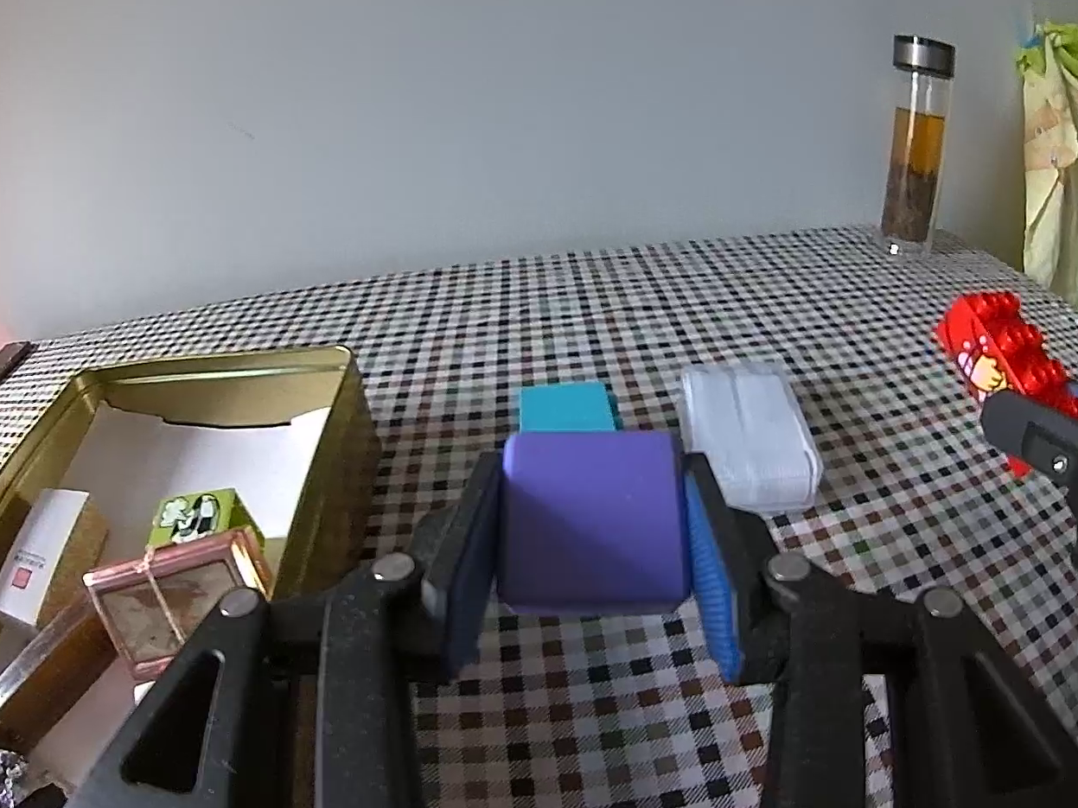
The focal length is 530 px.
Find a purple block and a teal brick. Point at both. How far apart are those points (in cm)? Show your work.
Purple block: pixel (591, 522), depth ≈ 10.0 cm
Teal brick: pixel (565, 407), depth ≈ 21.7 cm
Gap in the image plane ≈ 1.3 cm
Depth gap = 21.7 − 10.0 = 11.7 cm
Total distance = √(gap in the image plane² + depth gap²) = √(1.3² + 11.7²) = 11.8 cm
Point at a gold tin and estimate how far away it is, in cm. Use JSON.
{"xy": [218, 366], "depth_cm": 21.7}
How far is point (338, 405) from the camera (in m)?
0.186
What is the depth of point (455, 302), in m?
0.372
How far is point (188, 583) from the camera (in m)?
0.116
